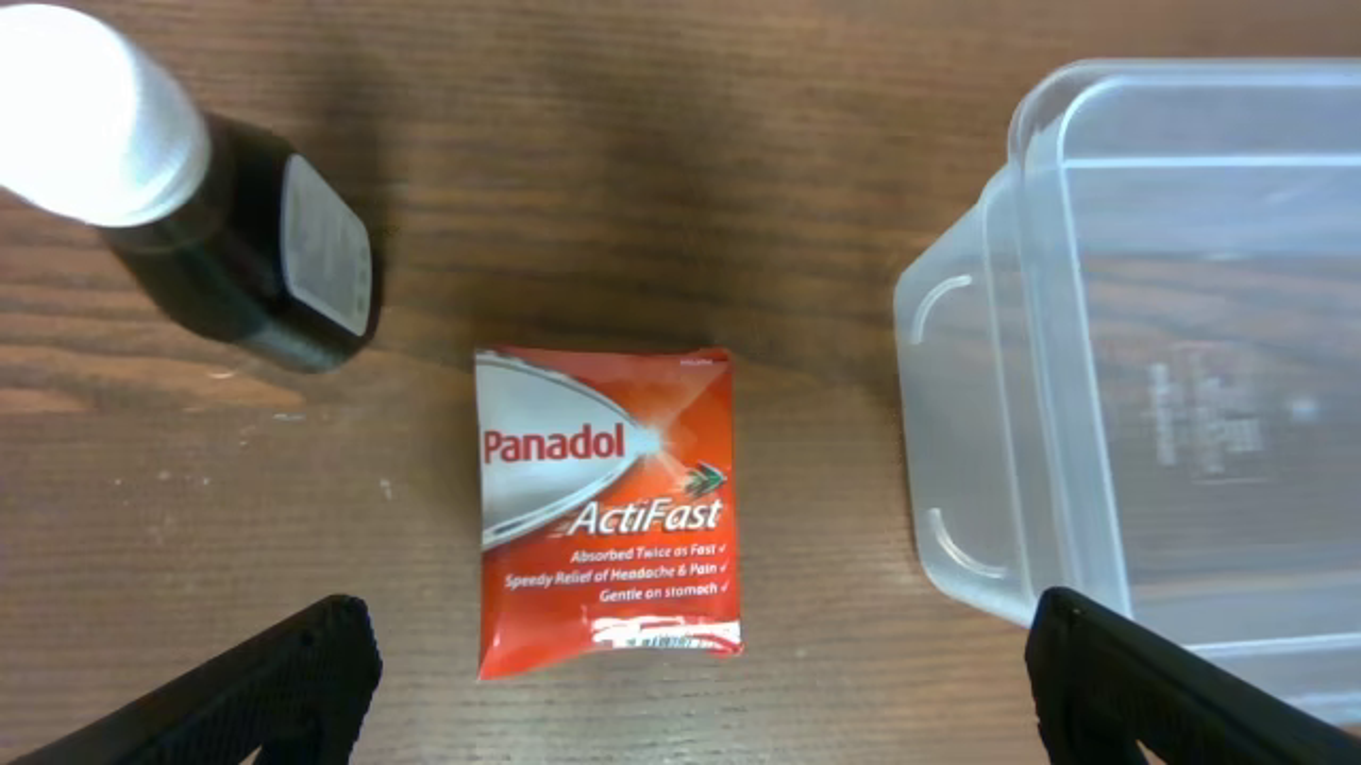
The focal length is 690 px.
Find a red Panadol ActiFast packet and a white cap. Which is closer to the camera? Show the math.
Red Panadol ActiFast packet: pixel (611, 506), depth ≈ 17.7 cm
White cap: pixel (96, 117), depth ≈ 10.5 cm
Depths: 10.5 < 17.7
Closer: white cap
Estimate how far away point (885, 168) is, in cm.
24.3
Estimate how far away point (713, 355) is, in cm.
19.5
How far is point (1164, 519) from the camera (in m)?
0.23
